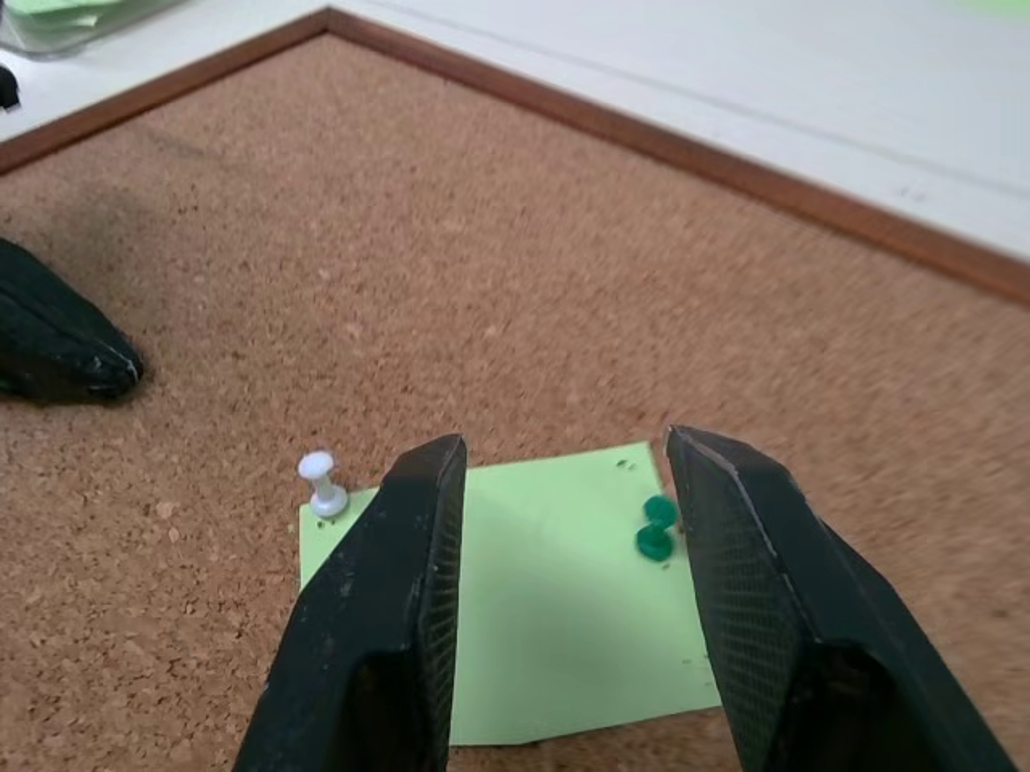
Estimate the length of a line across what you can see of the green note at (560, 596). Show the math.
Real size ≈ 5.4 cm
Opposite edges: (535, 461), (586, 728)
Size in the image = √((586 − 535)² + (728 − 461)²) = 272 px
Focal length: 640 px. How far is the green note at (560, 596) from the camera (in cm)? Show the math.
Distance = focal length × real size / size in the image = 640 × 5.4 / 272 = 12.7 cm
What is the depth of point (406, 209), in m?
0.201
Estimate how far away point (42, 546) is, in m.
0.130
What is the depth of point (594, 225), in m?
0.194
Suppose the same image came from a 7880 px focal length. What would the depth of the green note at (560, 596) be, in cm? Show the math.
Distance = focal length × real size / size in the image = 7880 × 5.4 / 272 = 156.4 cm
